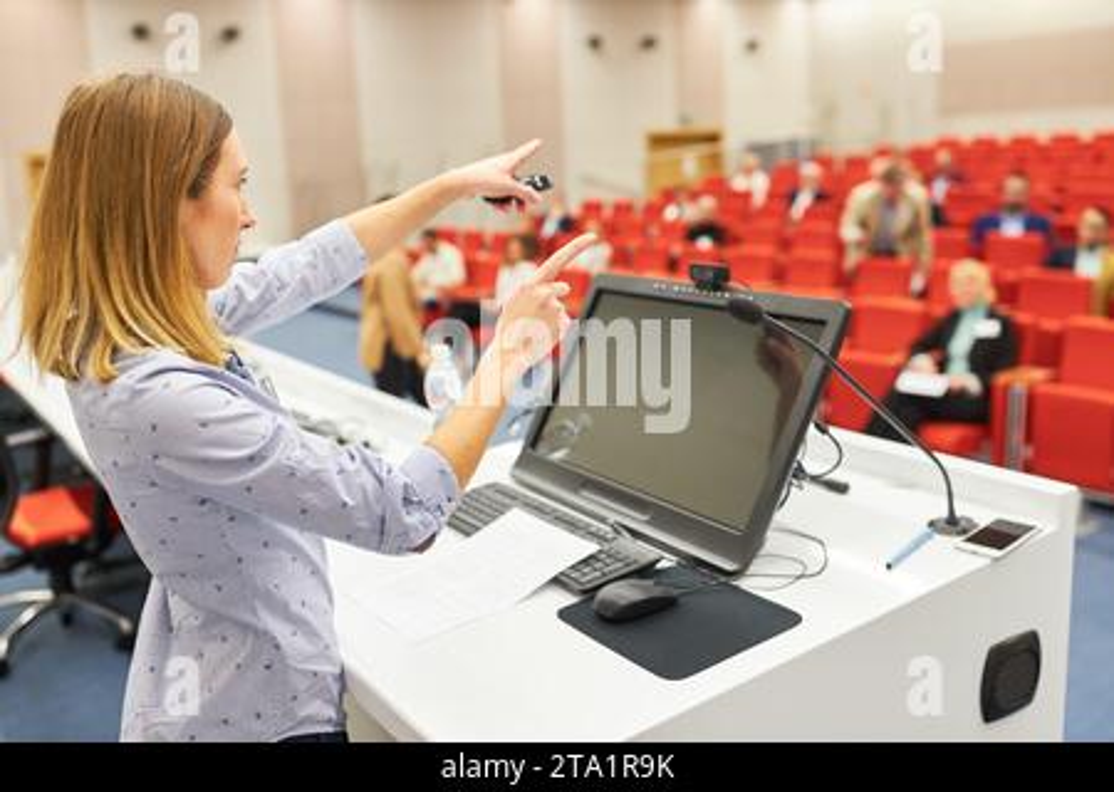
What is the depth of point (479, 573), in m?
1.634
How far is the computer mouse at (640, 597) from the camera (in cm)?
147.4
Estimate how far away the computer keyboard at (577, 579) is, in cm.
175.0
